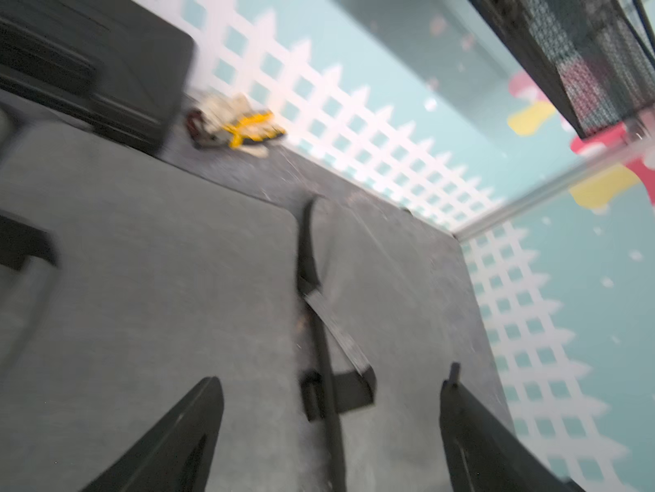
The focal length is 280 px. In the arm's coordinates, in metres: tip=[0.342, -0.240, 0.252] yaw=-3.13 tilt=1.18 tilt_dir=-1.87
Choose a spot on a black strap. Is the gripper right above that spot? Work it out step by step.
Black strap: pixel (339, 392)
Where the gripper would land: (184, 424)
Gap right in the picture ≈ 0.164 m
Gap up in the picture ≈ 0.034 m
Picture right, in the arm's axes = (cos(yaw), sin(yaw)) = (cos(-3.13), sin(-3.13)) = (-1.000, -0.012)
Picture up, in the arm's axes = (-sin(yaw), cos(yaw)) = (0.012, -1.000)
Move = gap right · picture right + gap up · picture up = 0.164 · (-1.000, -0.012) + 0.034 · (0.012, -1.000) = (-0.164, -0.036) m
New position = tip + move = (0.342, -0.240) + (-0.164, -0.036) = (0.178, -0.276) m
Length of the move = √((-0.164)² + (-0.036)²) = 0.168 m
Lined up (within 0.02 m)? 0.168 ≥ 0.02, so no
